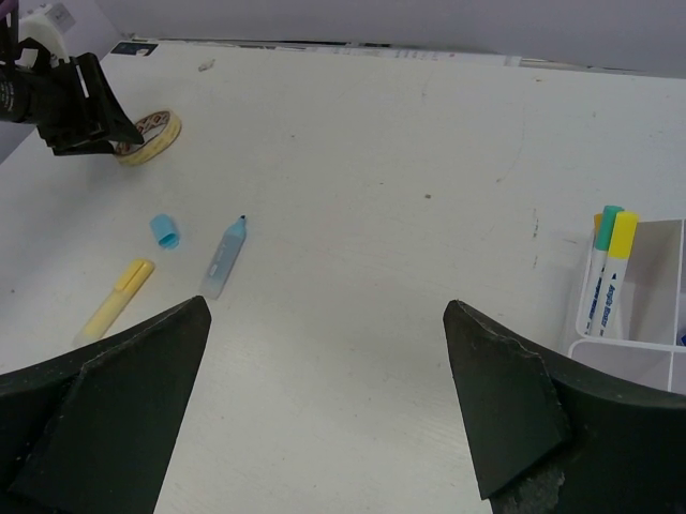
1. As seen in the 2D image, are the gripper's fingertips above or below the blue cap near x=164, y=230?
below
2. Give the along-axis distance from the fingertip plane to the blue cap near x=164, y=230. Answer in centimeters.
25.8 centimetres
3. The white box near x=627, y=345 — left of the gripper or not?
no
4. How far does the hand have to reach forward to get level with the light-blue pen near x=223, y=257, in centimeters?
21.0 centimetres
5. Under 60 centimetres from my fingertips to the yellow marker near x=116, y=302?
yes
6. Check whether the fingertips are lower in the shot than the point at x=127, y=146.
yes
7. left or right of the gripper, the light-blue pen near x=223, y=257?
left
